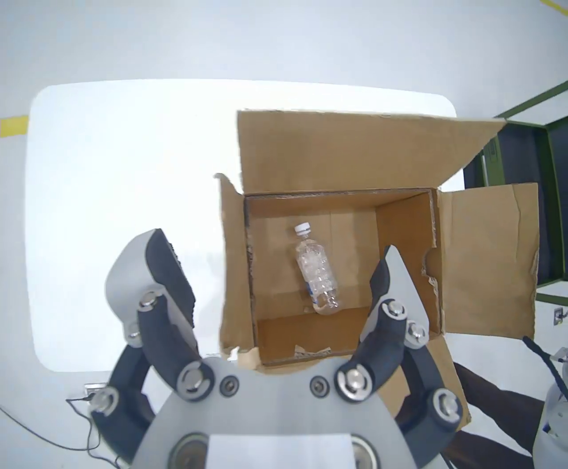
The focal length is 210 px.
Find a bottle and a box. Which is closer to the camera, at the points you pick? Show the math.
Bottle: pixel (310, 254), depth ≈ 41.1 cm
Box: pixel (360, 176), depth ≈ 27.8 cm
Depths: 27.8 < 41.1
Answer: box
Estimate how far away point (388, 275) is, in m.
0.102
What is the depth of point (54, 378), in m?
0.897
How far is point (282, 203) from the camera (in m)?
0.339
